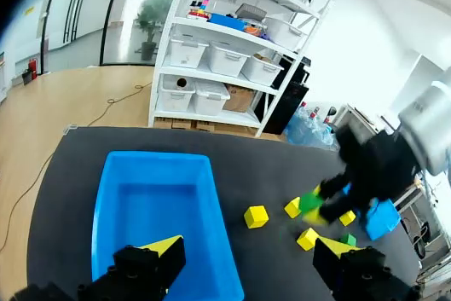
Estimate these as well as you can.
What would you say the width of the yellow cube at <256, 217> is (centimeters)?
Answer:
roughly 3.8 centimeters
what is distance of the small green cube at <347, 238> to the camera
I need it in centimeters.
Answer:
roughly 36.0 centimeters
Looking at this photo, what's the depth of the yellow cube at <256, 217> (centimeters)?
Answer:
roughly 30.6 centimeters
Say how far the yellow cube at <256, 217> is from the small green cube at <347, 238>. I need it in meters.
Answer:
roughly 0.240 meters
